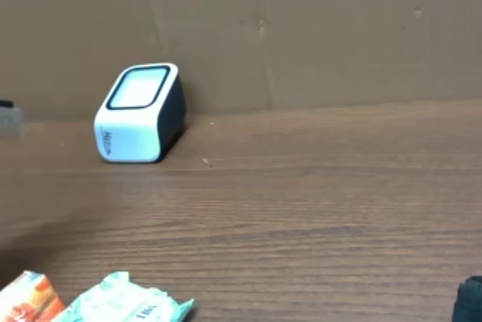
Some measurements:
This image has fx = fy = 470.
Q: Let me know whether the small white box-shaped scanner exceeds 2 inches in width.
A: yep
